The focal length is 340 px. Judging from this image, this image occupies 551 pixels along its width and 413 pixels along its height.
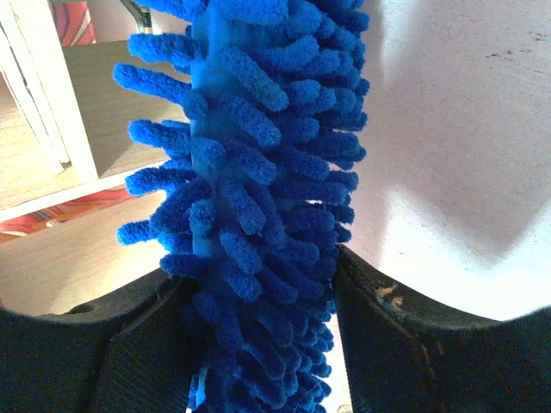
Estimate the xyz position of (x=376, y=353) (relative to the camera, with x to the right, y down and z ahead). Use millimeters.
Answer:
(26, 36, 86)

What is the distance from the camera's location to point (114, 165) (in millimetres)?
231

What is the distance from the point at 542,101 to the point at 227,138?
0.102 m

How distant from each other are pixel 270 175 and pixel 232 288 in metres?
0.035

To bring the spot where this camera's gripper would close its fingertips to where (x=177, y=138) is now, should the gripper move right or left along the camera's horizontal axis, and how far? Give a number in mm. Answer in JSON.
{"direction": "left", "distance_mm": 26}

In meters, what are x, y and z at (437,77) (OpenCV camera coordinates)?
(0.065, -0.053, 0.134)

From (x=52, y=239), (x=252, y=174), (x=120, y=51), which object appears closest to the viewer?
(x=252, y=174)

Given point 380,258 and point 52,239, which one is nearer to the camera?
point 380,258

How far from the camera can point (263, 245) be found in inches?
3.95

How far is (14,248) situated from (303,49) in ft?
1.596

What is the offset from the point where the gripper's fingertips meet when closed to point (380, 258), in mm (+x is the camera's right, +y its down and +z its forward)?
(64, 11, 49)

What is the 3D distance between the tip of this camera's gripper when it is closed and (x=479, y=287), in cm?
9.6

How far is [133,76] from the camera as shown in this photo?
3.62 inches

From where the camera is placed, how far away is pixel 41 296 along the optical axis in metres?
0.406

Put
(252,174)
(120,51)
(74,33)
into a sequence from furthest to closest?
(74,33) > (120,51) > (252,174)

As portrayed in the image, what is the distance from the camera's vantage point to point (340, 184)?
104 millimetres

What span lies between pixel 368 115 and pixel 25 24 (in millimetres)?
154

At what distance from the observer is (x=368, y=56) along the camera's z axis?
15.6 centimetres

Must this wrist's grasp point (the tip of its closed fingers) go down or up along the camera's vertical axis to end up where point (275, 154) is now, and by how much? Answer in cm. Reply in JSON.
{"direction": "up", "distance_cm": 3.3}

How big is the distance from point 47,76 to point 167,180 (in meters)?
0.111

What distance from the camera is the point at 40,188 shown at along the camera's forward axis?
21.3 cm

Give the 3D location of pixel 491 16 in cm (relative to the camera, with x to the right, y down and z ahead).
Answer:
(7.2, -6.4, 11.3)

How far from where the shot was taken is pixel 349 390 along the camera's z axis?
11.5 centimetres

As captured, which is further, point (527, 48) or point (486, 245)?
point (486, 245)

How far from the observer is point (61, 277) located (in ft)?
1.386

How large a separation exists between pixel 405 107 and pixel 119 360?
0.472ft
